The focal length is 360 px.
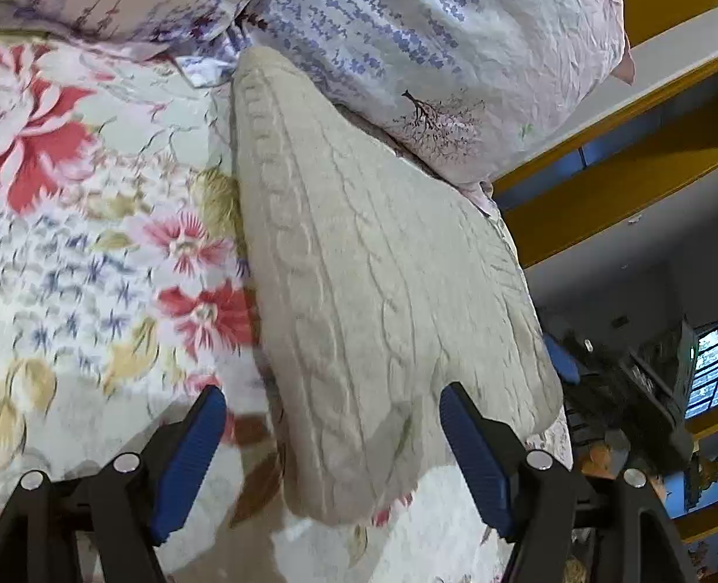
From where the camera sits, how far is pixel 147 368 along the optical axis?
0.108m

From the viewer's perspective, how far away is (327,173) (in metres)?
0.151

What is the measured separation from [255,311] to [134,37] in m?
0.177

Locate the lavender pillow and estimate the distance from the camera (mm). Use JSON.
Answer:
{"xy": [431, 35], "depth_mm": 238}

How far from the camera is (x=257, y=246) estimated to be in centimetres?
13.9

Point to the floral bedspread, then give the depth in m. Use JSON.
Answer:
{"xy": [45, 246], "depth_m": 0.090}

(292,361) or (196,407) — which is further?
(292,361)

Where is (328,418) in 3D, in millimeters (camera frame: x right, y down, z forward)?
(-9, 41, 111)

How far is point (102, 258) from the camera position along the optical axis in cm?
10.7

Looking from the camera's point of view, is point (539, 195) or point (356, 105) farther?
point (539, 195)

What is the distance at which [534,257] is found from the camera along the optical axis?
1683mm

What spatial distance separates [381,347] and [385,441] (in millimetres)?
34

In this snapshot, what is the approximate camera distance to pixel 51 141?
100 mm

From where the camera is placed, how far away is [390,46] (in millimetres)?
243

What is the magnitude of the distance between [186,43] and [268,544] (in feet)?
0.893

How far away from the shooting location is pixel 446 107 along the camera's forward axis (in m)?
0.320

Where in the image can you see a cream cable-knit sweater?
(373, 293)

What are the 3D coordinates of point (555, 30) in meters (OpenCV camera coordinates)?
(0.201, -0.260, 0.248)

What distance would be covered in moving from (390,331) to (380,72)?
0.787 feet

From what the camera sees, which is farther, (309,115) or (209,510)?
(309,115)
